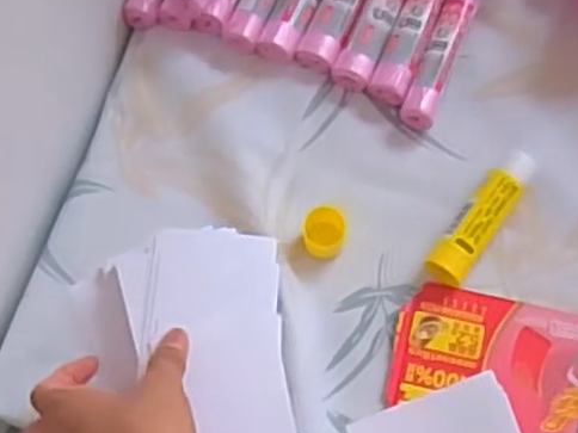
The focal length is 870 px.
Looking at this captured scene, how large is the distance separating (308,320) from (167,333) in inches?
3.84

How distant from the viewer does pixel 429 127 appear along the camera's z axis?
2.086ft

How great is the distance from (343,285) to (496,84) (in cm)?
19.6

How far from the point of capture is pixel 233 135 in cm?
63.5

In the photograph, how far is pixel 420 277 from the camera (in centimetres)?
60.0

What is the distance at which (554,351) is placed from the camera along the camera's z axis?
0.572 m

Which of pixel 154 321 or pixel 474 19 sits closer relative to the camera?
pixel 154 321

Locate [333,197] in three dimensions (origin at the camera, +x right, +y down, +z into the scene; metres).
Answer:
(0.033, -0.014, 0.625)

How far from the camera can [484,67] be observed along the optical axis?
65.3 cm

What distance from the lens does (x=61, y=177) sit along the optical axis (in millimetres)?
651

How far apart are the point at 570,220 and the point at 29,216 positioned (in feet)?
1.264

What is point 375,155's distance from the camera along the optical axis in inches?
25.08

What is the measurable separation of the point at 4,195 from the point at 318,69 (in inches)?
9.49

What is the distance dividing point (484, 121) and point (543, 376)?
7.57 inches

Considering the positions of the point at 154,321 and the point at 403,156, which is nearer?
the point at 154,321

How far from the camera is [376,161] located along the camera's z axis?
0.635 meters

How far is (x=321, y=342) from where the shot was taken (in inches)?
23.11

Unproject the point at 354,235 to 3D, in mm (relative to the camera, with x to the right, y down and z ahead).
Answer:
(47, 14, 615)

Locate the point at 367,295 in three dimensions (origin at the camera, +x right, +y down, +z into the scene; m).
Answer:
(0.055, 0.055, 0.600)

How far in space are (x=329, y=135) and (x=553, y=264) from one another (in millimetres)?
188
